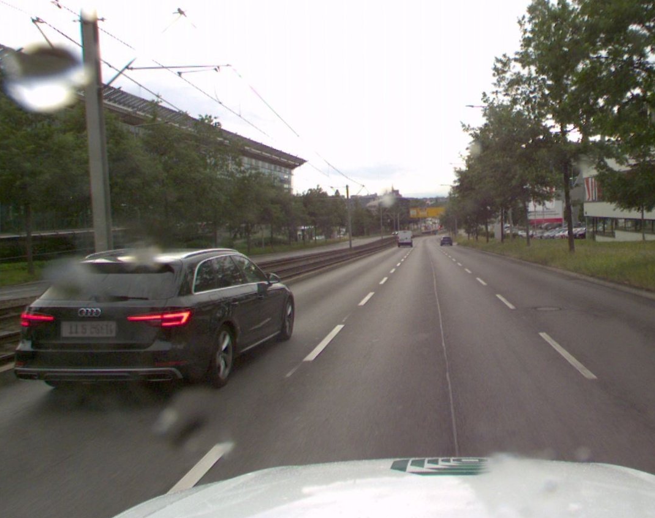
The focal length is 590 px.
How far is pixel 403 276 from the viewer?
22.1 meters

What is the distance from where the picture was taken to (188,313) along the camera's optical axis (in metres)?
5.72

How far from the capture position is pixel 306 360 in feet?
25.0

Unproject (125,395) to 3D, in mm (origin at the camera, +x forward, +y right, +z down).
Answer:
(4881, -1464, 1010)

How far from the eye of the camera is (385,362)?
23.7 ft

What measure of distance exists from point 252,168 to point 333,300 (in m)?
54.9

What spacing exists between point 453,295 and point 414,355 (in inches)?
290

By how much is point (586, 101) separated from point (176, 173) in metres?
41.8

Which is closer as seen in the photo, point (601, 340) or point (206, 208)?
point (601, 340)

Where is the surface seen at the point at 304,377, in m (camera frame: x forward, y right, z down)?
(6.70, -0.20, 1.27)

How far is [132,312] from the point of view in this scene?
502 centimetres

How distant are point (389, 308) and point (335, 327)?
2565 mm

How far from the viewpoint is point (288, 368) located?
283 inches

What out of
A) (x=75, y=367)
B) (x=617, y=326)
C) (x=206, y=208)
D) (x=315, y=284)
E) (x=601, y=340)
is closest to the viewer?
(x=75, y=367)

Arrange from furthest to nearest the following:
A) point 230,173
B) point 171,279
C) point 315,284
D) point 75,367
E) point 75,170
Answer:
1. point 230,173
2. point 75,170
3. point 315,284
4. point 171,279
5. point 75,367

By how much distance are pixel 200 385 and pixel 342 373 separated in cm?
160

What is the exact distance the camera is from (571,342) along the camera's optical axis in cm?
779

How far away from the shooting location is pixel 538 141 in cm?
2427

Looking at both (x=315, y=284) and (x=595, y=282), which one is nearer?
(x=595, y=282)

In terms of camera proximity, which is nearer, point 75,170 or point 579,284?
point 579,284

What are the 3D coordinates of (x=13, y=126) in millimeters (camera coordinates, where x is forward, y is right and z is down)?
(36992, -17249, -7476)

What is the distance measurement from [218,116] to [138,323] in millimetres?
62717

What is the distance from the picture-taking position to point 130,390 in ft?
16.1
